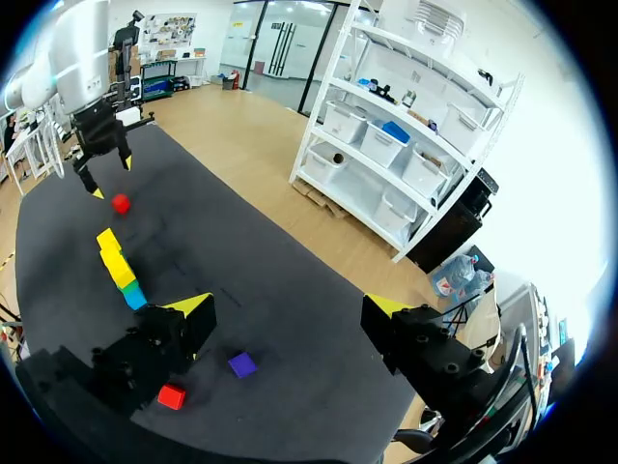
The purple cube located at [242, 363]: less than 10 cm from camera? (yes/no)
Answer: No
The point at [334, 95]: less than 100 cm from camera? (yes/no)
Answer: No
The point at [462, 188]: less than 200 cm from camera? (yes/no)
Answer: Yes
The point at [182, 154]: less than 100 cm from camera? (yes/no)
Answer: Yes
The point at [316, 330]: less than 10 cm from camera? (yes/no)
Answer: No
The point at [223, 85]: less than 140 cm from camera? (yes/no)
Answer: No
